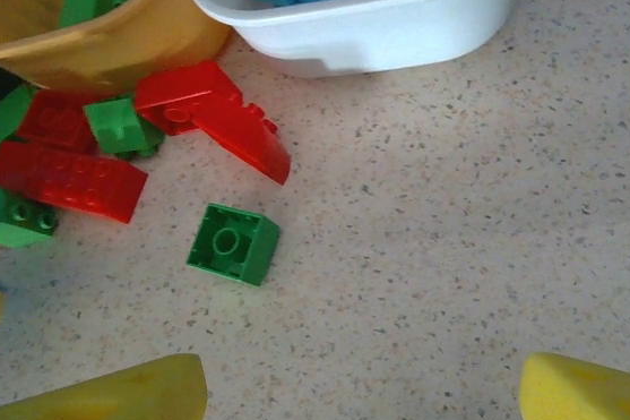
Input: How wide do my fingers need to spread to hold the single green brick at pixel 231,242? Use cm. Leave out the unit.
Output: 3.7
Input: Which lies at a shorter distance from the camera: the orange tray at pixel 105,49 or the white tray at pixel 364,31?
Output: white tray
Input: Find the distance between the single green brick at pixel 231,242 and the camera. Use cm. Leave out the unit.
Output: 21.3
